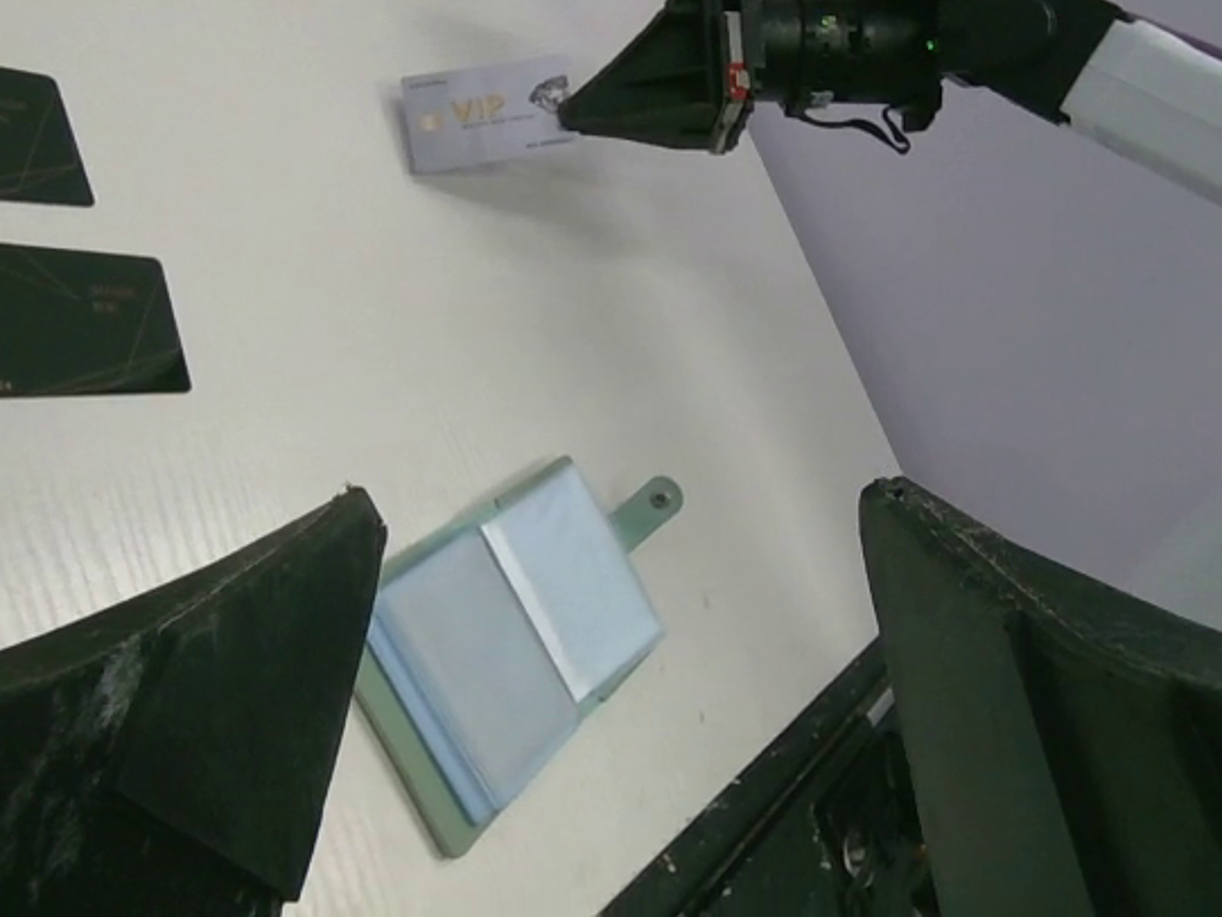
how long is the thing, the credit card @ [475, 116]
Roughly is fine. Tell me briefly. About 78 mm.
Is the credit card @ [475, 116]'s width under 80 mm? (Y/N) Y
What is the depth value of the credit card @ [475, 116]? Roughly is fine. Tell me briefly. Somewhere near 461 mm.
